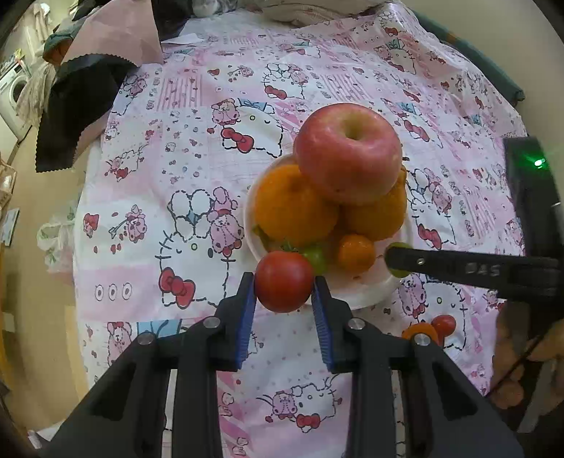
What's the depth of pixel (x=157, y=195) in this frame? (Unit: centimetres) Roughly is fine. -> Somewhere near 24 cm.
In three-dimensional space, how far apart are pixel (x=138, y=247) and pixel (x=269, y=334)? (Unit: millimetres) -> Somewhere around 166 mm.
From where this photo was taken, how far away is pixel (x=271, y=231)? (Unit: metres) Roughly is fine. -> Approximately 0.20 m.
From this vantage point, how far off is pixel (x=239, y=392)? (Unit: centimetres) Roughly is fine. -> Close to 16 cm.
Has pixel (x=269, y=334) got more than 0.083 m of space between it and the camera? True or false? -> True
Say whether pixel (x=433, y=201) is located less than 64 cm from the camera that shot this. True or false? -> True
